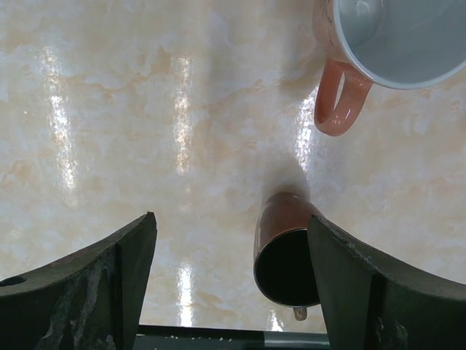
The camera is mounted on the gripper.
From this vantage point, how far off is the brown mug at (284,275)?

9.3 inches

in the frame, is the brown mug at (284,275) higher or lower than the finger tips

lower

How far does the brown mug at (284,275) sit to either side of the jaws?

1.5 inches right

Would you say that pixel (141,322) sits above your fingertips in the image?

no

